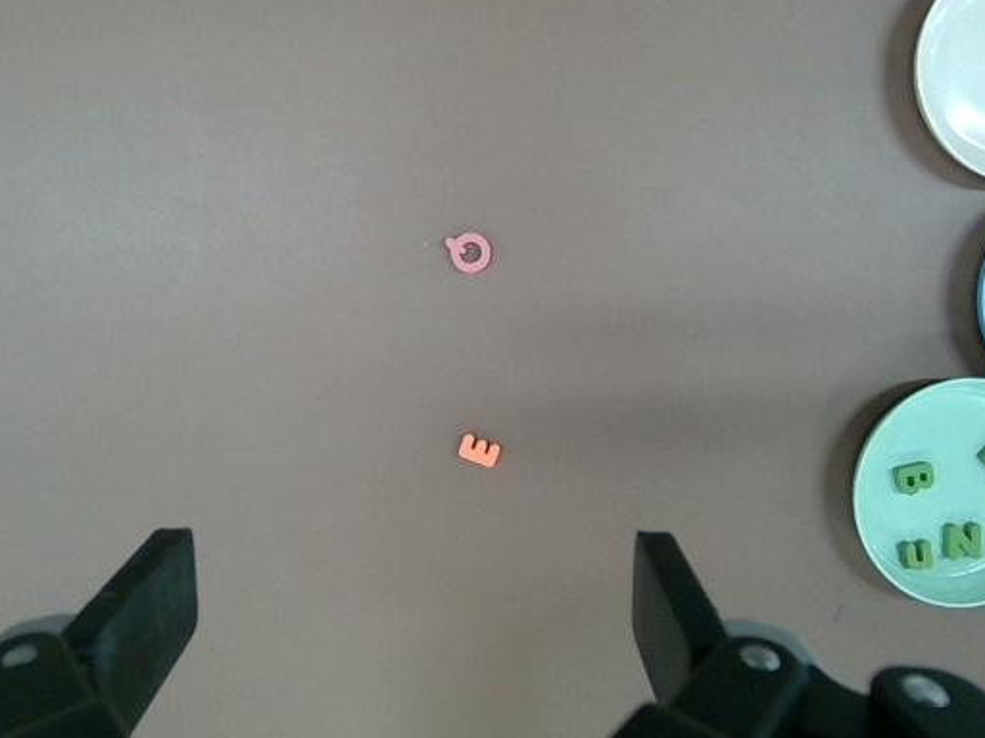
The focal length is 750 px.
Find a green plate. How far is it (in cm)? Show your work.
Pixel: (960, 494)
Edges: (960, 379), (960, 606)
Size in the image = 606 - 379 = 227 px
Physical size ≈ 19.7 cm
Depth = focal length * physical size / size in the image = 750 * 19.7 / 227 = 65.1 cm
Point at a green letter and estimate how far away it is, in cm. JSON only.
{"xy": [912, 477], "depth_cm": 64.4}
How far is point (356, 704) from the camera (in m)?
0.640
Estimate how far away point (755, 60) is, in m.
0.633
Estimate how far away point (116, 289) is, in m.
0.613
